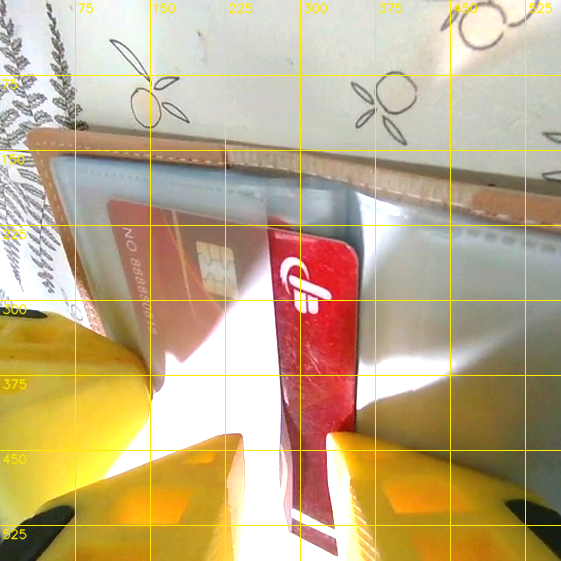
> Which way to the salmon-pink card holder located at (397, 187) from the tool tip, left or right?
right
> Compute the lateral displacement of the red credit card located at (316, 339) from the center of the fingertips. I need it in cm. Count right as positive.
0.4
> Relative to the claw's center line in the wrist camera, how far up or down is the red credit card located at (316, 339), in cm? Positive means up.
2.9
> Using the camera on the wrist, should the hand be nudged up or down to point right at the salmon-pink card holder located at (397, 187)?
up
